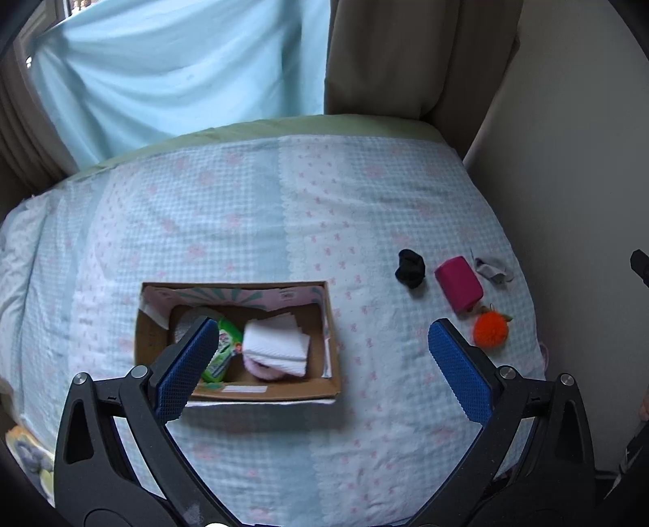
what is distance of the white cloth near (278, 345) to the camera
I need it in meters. 0.362 m
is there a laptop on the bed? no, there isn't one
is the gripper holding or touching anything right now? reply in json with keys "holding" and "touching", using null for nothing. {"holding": null, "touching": null}
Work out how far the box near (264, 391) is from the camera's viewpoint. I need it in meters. 0.307 m
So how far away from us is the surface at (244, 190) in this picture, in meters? 0.560 m
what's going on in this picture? two black gripper fingers with blue pads reach over a bed with a patterned light blue sheet, where a cardboard box of items sits near a few small loose things.
